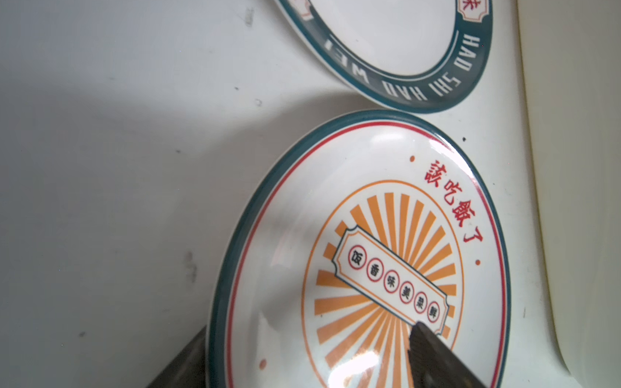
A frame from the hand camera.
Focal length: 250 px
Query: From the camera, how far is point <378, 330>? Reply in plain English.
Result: Looking through the camera, point <378, 330> is about 4.8 inches away.
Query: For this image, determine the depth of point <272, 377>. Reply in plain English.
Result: The depth of point <272, 377> is 3.9 inches.
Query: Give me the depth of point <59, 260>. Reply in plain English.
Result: Point <59, 260> sits 3.1 inches from the camera.
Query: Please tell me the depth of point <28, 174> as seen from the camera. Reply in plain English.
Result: Seen from the camera, point <28, 174> lies at a depth of 3.0 inches.
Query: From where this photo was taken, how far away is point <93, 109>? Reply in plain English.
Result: Point <93, 109> is at a depth of 3.3 inches.
